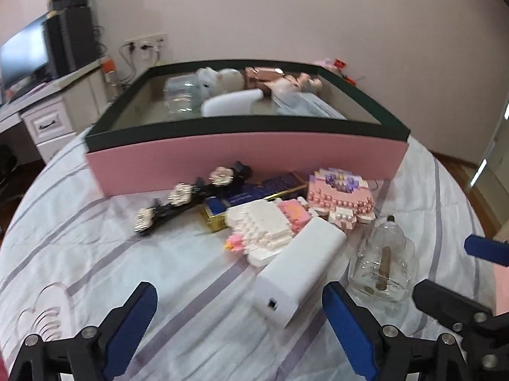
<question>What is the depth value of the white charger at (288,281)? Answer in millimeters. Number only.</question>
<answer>92</answer>
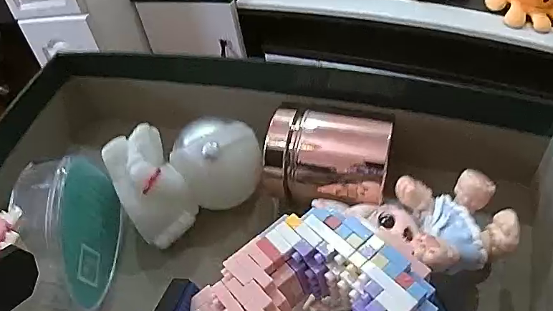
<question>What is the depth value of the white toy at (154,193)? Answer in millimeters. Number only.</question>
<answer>176</answer>
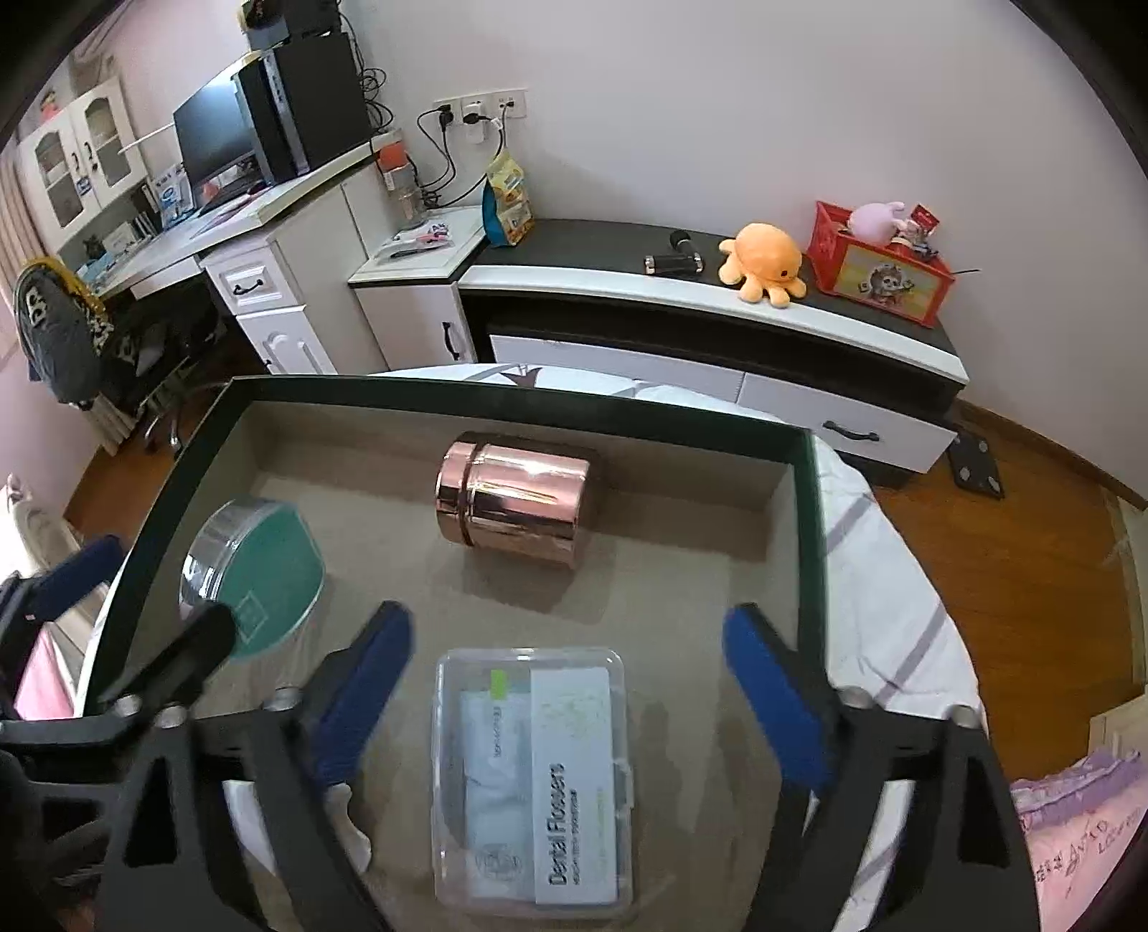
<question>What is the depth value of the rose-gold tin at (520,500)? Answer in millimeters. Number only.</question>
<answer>148</answer>
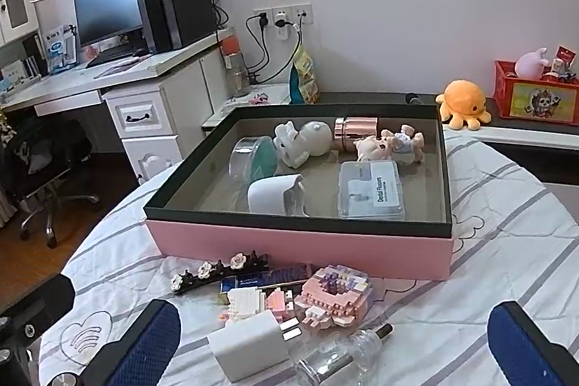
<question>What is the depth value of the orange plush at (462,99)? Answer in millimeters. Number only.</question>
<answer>1121</answer>
